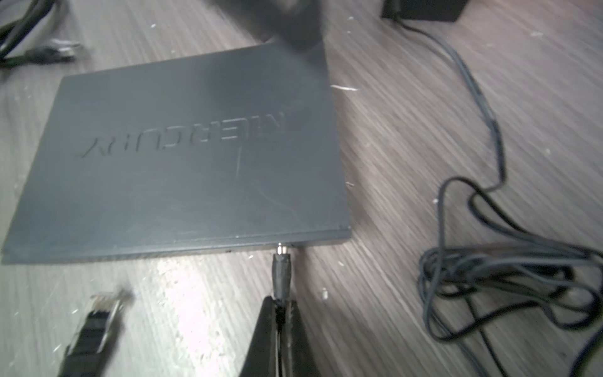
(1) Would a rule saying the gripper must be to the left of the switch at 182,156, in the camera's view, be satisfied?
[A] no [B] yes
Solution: A
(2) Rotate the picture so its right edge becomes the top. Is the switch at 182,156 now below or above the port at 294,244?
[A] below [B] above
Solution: A
